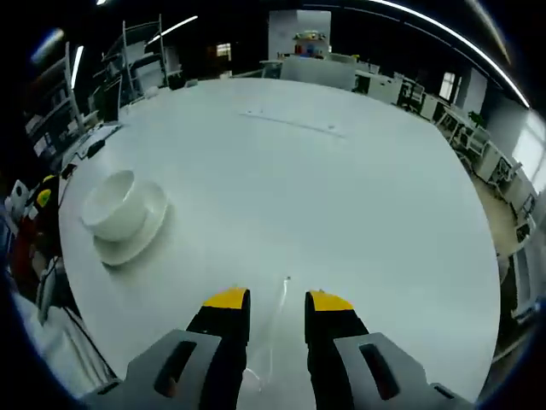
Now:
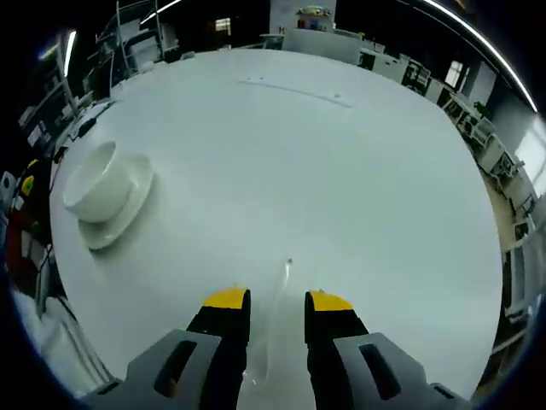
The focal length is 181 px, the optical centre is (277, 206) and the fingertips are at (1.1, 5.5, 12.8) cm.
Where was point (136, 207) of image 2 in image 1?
[151, 233]
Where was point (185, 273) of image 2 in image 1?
[196, 289]
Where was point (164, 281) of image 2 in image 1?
[177, 296]
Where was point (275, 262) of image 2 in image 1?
[276, 278]
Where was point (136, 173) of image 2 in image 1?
[152, 201]
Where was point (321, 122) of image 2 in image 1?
[316, 154]
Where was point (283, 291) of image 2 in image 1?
[282, 305]
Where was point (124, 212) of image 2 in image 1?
[140, 236]
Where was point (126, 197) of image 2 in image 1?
[142, 223]
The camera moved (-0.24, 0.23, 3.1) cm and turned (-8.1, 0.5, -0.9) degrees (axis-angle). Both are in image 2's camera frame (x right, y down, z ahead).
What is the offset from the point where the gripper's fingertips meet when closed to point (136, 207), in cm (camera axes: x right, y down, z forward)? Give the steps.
Match in image 1: (151, 233)
Lens distortion: too large to triangulate
Estimated depth ≈ 15.6 cm
Right of the camera ≈ -15.7 cm
Down from the camera ≈ 0.1 cm
Offset = (right, down, depth) - fingertips = (-15.7, 0.1, 15.6) - (1.1, 5.5, 12.8) = (-16.8, -5.4, 2.8) cm
Is that point where the fingertips would close? no
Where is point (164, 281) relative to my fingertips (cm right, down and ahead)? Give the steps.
Match in image 1: (177, 296)
Lens distortion: too large to triangulate
Estimated depth ≈ 13.4 cm
Right of the camera ≈ -10.5 cm
Down from the camera ≈ 7.0 cm
Offset = (right, down, depth) - fingertips = (-10.5, 7.0, 13.4) - (1.1, 5.5, 12.8) = (-11.6, 1.5, 0.6) cm
Is that point where the fingertips would close? no
